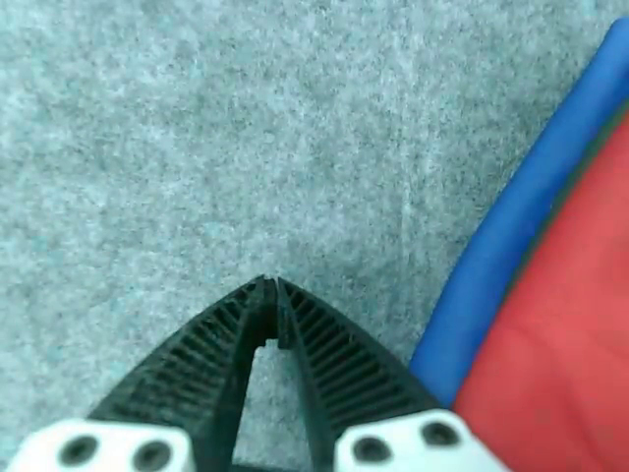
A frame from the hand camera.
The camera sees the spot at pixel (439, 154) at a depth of 14 cm.
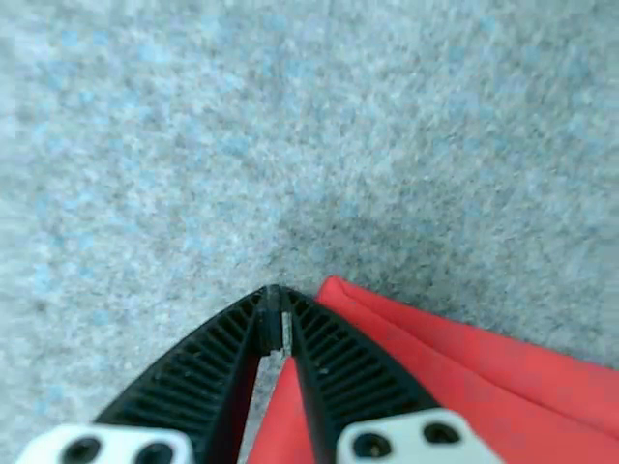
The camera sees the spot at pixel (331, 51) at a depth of 11 cm.
